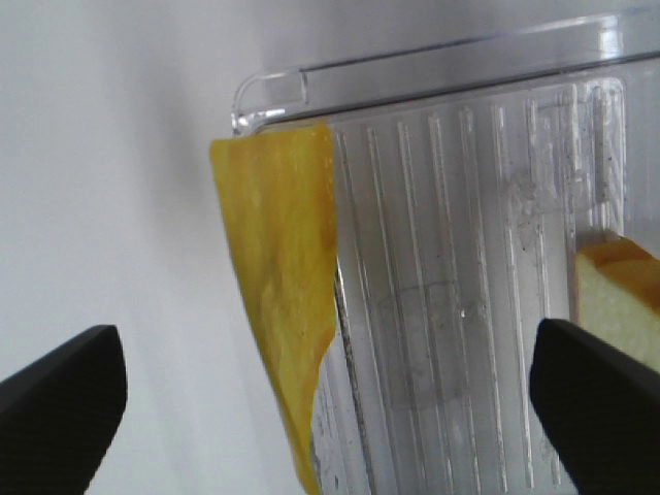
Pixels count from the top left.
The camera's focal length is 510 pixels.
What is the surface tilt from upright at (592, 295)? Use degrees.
7
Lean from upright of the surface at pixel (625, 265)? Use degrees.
5
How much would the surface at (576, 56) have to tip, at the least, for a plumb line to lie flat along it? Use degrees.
90
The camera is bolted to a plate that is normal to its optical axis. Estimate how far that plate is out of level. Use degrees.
16
